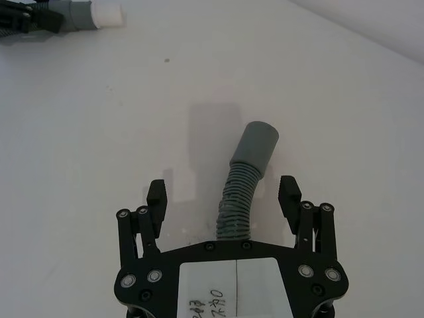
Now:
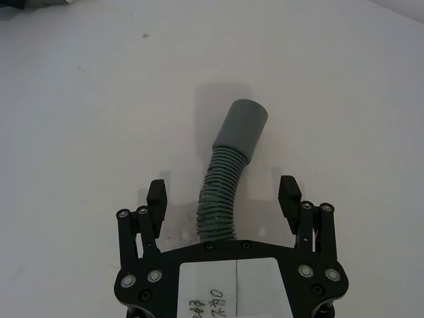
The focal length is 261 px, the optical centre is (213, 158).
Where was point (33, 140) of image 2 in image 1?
[63, 150]
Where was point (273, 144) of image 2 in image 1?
[282, 159]
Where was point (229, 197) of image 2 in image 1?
[246, 207]
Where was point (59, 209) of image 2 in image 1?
[87, 213]
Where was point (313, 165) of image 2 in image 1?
[317, 178]
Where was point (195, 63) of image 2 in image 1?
[211, 85]
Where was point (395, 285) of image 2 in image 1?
[392, 287]
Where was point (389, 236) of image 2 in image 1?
[385, 243]
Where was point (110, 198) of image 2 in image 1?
[134, 204]
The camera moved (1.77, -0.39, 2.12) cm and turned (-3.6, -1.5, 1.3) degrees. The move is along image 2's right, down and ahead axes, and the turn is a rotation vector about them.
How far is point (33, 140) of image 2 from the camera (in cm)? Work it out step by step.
In image 1: (63, 150)
Lens distortion: small
With the camera's turn undone = (63, 150) rotated by (3.6, 1.5, -1.3) degrees = (71, 137)
Shift in x = 71 - 33 = 38 px
Pixels from centre = 71 - 213 = -142 px
Depth = (focal length * move right - pixels from centre * move ahead) / shift = (261 * 1.77 - (-142) * 2.12) / 38 = (461.97 - (-301.04)) / 38 = 763.01 / 38 = 20.1 cm
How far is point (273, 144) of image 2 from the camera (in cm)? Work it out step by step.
In image 1: (282, 159)
Lens distortion: small
With the camera's turn undone = (282, 159) rotated by (3.6, 1.5, -1.3) degrees = (289, 141)
Shift in x = 289 - 273 = 16 px
Pixels from centre = 289 - 213 = 76 px
Depth = (focal length * move right - pixels from centre * move ahead) / shift = (261 * 1.77 - 76 * 2.12) / 16 = (461.97 - 161.12) / 16 = 300.85 / 16 = 18.8 cm
